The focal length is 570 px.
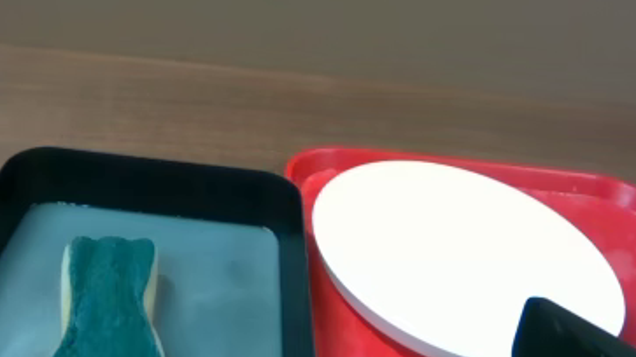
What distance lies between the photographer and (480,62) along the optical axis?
638 mm

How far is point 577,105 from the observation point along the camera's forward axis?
2.173 feet

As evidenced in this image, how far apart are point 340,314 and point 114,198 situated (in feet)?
0.532

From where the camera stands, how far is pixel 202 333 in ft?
0.998

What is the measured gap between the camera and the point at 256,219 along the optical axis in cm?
38.0

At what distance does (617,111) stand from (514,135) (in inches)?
6.75

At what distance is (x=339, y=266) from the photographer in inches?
14.10

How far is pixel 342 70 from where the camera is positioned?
2.053 feet

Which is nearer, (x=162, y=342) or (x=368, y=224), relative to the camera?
(x=162, y=342)

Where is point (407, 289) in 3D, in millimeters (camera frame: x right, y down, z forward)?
(51, 66, 358)

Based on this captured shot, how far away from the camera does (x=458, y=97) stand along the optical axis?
24.92 inches

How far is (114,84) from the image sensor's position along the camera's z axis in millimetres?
524

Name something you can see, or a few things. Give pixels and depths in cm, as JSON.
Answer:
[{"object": "sponge", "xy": [106, 331], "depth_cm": 25.8}, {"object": "white plate", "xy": [459, 251], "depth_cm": 40.2}]

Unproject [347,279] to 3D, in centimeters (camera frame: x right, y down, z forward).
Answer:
(1.6, 6.0, 35.2)

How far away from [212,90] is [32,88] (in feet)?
0.558

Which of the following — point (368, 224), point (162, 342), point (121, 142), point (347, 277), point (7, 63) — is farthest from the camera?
point (7, 63)

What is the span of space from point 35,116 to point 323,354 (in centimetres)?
31.3

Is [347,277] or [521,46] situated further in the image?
[521,46]
